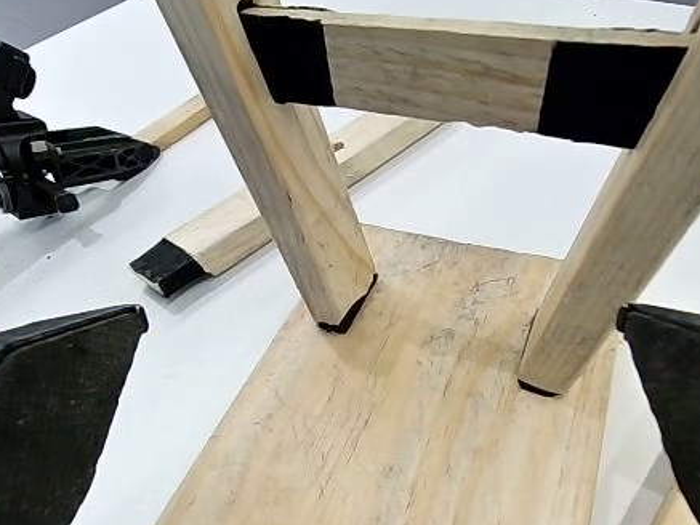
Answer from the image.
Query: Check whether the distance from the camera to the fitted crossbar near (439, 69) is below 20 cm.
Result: Yep.
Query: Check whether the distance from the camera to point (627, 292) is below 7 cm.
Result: Nope.
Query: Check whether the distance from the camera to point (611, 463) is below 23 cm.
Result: Yep.
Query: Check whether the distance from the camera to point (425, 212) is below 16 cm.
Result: Nope.
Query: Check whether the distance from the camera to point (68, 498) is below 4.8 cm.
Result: Nope.
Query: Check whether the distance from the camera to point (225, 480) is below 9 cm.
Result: Nope.
